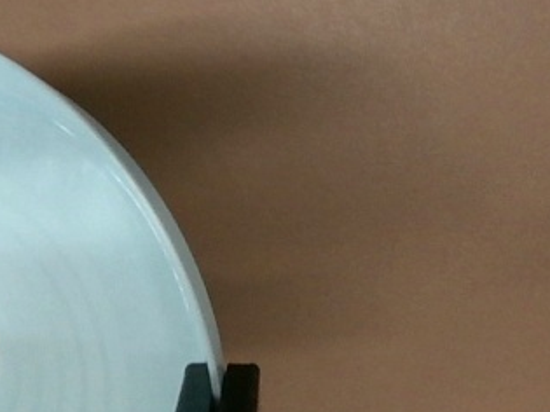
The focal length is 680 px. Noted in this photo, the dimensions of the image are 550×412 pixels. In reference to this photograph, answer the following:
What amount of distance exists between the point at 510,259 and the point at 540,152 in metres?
0.042

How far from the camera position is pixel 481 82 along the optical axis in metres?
0.245

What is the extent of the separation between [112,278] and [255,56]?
0.106m

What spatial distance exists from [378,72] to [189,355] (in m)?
0.128

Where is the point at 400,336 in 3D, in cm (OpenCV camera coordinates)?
(4.9, 5.0, 26.9)

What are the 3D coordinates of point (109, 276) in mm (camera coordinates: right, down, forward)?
(-42, 18, 171)

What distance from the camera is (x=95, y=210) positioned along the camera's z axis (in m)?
0.166

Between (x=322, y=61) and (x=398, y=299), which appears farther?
(x=398, y=299)

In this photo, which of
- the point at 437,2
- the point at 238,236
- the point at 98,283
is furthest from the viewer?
the point at 238,236

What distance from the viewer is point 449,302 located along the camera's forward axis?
0.266 m

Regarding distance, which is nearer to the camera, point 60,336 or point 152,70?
point 60,336

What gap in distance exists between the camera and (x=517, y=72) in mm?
244

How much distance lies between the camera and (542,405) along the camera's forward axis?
27.8cm

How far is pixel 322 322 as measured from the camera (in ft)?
0.875

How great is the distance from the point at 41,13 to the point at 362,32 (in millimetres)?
115

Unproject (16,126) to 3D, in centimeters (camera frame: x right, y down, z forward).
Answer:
(-6.3, -2.0, 16.3)

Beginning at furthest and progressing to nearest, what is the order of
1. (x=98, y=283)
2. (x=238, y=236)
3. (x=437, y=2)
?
1. (x=238, y=236)
2. (x=437, y=2)
3. (x=98, y=283)

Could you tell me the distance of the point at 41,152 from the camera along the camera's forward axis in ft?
0.539

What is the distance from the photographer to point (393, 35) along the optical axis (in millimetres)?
240

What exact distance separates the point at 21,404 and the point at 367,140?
144 millimetres

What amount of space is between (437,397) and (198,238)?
0.115 meters

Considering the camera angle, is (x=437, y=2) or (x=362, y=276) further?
(x=362, y=276)

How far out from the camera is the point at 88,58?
9.44 inches
